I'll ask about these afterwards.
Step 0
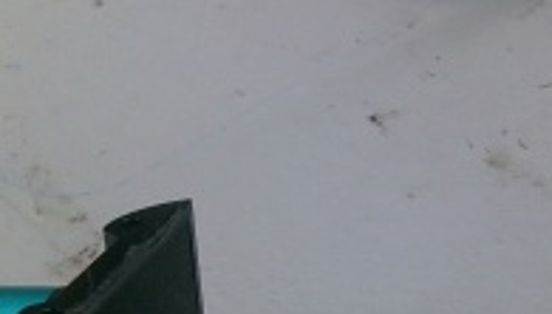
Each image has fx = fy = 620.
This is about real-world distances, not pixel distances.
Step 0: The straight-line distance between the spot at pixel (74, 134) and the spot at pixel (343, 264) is 11.8cm.
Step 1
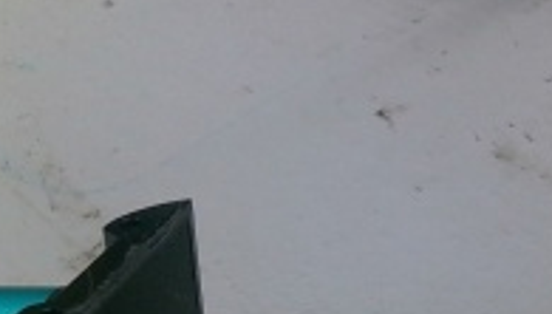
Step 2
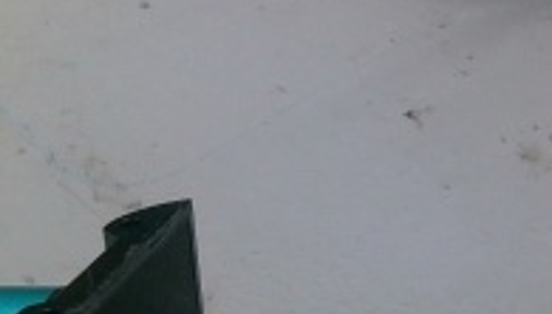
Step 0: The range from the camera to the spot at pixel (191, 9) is 31.7cm.
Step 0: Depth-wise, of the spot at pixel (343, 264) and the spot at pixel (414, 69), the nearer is the spot at pixel (343, 264).
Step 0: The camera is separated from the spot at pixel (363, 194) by 21.6cm.
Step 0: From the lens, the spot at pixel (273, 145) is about 23.8cm away.
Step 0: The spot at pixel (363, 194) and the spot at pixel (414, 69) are 8.3cm apart.
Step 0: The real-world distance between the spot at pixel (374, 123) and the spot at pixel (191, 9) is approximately 12.1cm.
